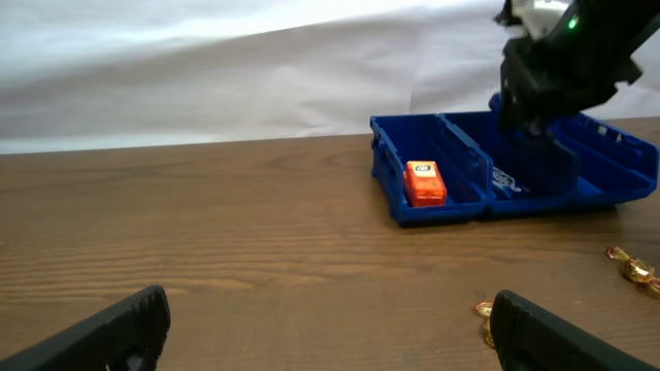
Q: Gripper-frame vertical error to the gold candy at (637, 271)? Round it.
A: Down 0.13m.
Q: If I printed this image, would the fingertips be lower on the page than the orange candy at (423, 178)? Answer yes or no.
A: Yes.
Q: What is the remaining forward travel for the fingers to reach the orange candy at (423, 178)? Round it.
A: Approximately 0.29m.
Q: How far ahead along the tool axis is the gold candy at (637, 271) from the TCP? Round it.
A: Approximately 0.19m.
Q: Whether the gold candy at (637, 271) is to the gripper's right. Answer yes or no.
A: Yes.
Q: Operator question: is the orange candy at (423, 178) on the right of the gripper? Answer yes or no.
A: Yes.
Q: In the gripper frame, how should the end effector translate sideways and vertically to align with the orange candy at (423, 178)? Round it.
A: Right 0.10m, then down 0.09m.
